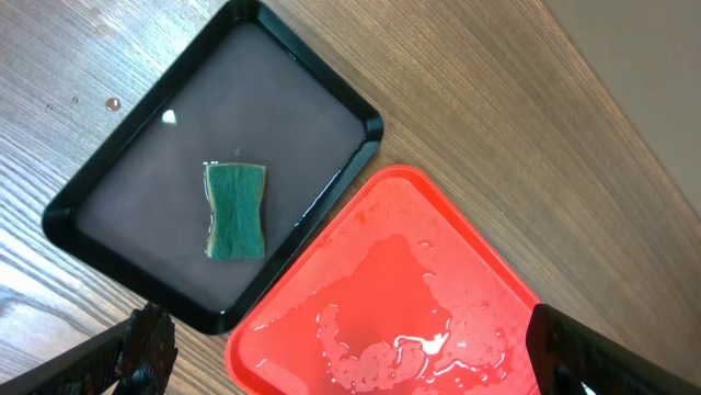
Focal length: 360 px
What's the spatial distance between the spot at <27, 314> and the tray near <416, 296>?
38.9 centimetres.

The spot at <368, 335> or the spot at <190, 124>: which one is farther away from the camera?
The spot at <368, 335>.

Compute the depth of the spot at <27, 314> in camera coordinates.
32.0 centimetres.

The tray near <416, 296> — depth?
42.9 centimetres.

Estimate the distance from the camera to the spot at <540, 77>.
45.4 centimetres.

